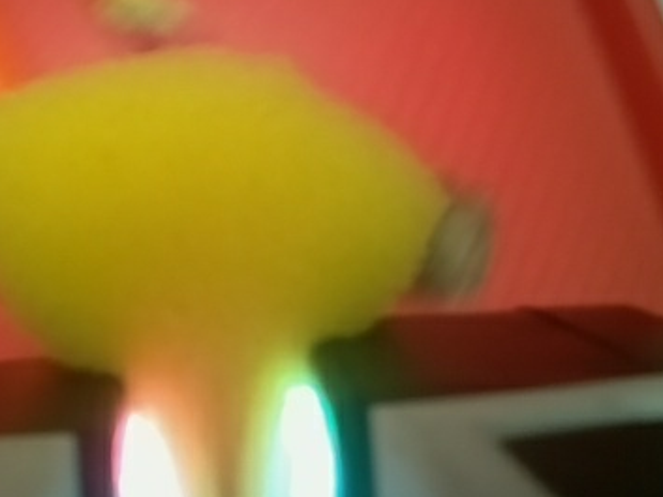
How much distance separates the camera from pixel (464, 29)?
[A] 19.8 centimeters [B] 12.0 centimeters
[A]
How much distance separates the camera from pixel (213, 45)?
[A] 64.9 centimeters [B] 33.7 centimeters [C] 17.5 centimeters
[C]
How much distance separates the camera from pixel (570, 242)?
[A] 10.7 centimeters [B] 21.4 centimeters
[B]
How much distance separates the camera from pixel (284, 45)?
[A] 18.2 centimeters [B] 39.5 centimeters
[A]
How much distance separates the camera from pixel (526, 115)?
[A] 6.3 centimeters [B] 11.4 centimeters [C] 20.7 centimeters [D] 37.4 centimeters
[C]
